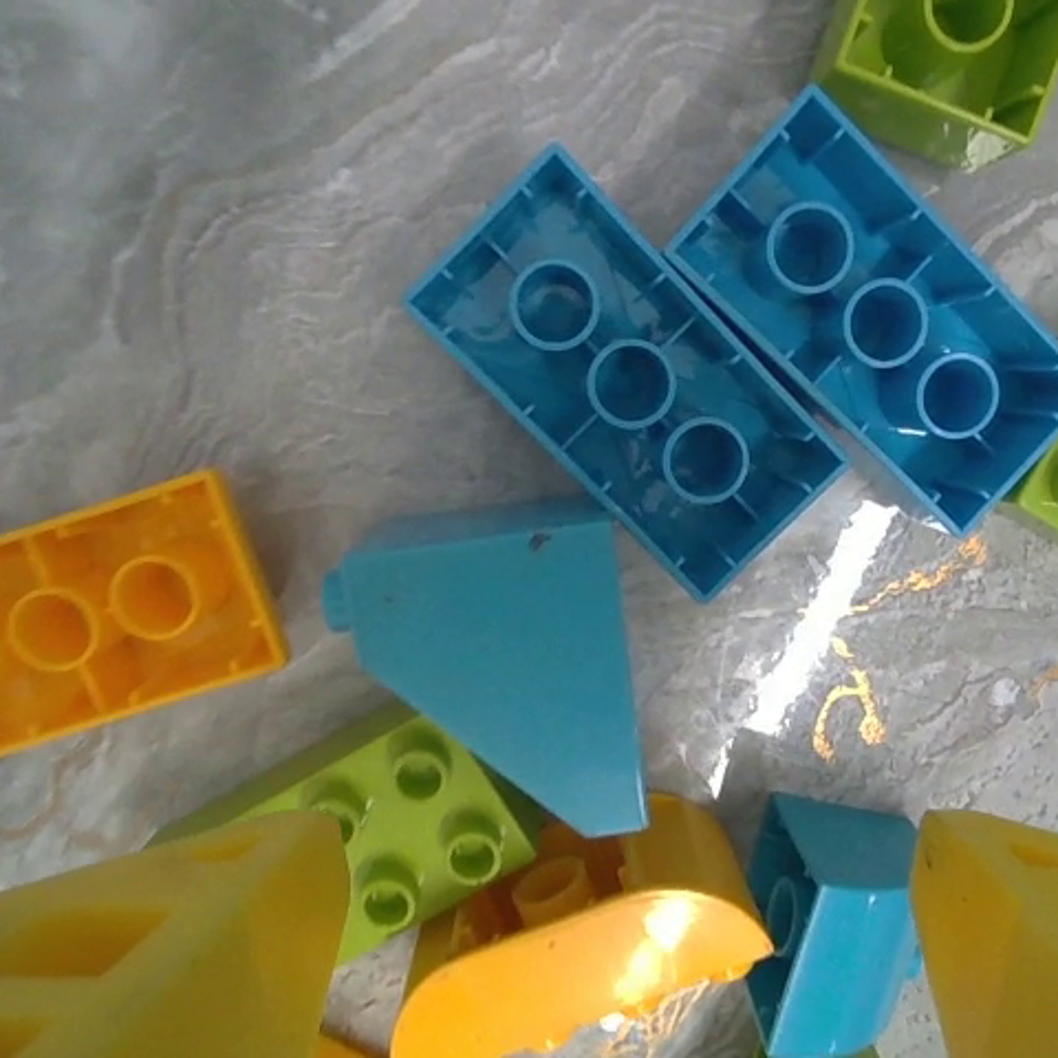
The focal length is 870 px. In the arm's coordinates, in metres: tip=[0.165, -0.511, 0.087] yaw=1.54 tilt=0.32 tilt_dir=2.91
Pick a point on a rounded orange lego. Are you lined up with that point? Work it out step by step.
Rounded orange lego: pixel (585, 962)
Spot straight below the gripper: (613, 737)
Offset right in the picture: about -0.005 m
Offset up in the picture: about -0.037 m
Picture right, in the arm's axes = (cos(yaw), sin(yaw)) = (cos(1.54), sin(1.54)) = (0.031, 1.000)
Picture up, in the arm's axes = (-sin(yaw), cos(yaw)) = (-1.000, 0.031)
Move = offset right * picture right + offset up * picture up = -0.005 * (0.031, 1.000) + (-0.037) * (-1.000, 0.031) = (0.037, -0.006) m
New position = tip + move = (0.165, -0.511) + (0.037, -0.006) = (0.202, -0.517) m
Distance to move = sqrt(0.037^2 + (-0.006)^2) = 0.037 m
Lined up (within 0.02 m)? 0.037 >= 0.02, so no
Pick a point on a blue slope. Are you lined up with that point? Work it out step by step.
Blue slope: pixel (510, 664)
Spot straight below the gripper: (613, 737)
Offset right in the picture: about -0.014 m
Offset up in the picture: about 0.012 m
Picture right, in the arm's axes = (cos(yaw), sin(yaw)) = (cos(1.54), sin(1.54)) = (0.031, 1.000)
Picture up, in the arm's axes = (-sin(yaw), cos(yaw)) = (-1.000, 0.031)
Move = offset right * picture right + offset up * picture up = -0.014 * (0.031, 1.000) + 0.012 * (-1.000, 0.031) = (-0.012, -0.014) m
New position = tip + move = (0.165, -0.511) + (-0.012, -0.014) = (0.153, -0.525) m
Distance to move = sqrt((-0.012)^2 + (-0.014)^2) = 0.018 m
Lined up (within 0.02 m)? 0.018 < 0.02, so yes
